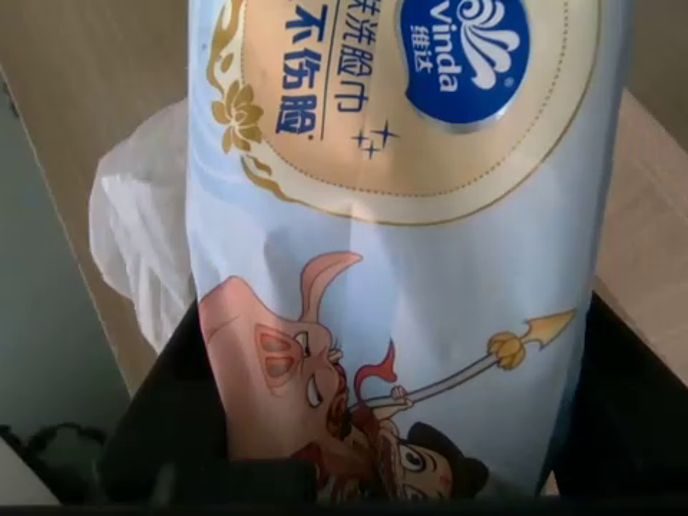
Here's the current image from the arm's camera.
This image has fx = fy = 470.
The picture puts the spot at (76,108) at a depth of 504 mm.
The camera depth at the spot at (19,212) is 1181 mm.
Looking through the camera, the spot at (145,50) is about 555 mm away.
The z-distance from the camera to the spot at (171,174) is 389 mm.
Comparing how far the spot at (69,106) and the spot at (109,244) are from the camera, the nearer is the spot at (109,244).
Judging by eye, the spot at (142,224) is 362 mm from the camera.
